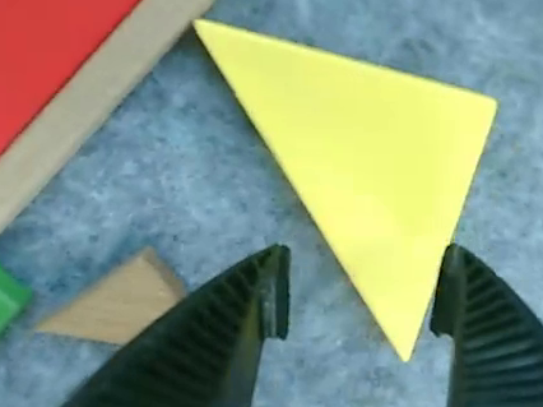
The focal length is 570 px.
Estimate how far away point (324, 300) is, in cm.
15.0
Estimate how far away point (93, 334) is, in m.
0.14
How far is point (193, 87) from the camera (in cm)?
13.5
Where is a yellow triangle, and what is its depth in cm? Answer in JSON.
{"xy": [363, 148], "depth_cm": 13.1}
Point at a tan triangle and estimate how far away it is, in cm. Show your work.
Pixel: (115, 303)
Edges: (74, 338), (170, 270)
Size in pixels = √((170 - 74)² + (338 - 270)²) = 118 px
Actual size ≈ 2.8 cm
Depth = focal length · actual size / size in pixels = 570 · 2.8 / 118 = 13.5 cm
